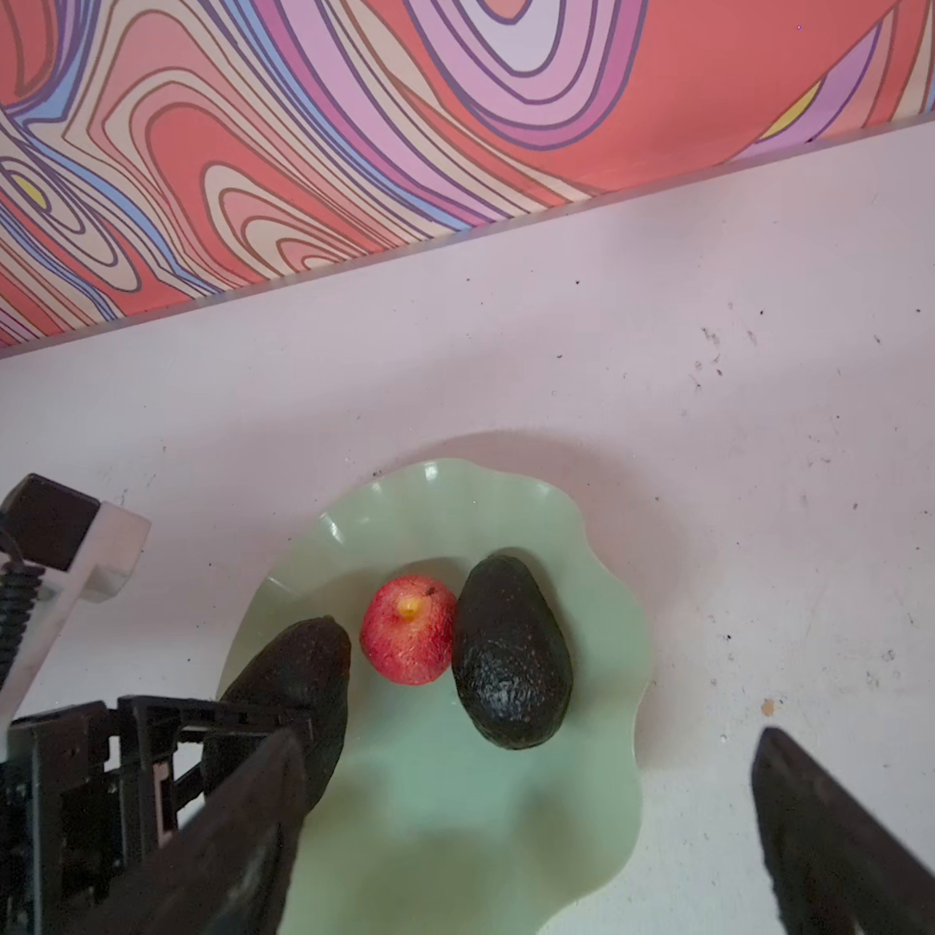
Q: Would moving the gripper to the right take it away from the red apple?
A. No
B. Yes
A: B
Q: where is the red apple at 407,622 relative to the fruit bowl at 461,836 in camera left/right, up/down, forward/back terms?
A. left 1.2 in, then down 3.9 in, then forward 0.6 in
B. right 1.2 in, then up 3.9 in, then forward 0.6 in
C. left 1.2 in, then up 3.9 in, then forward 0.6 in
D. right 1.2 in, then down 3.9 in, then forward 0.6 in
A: C
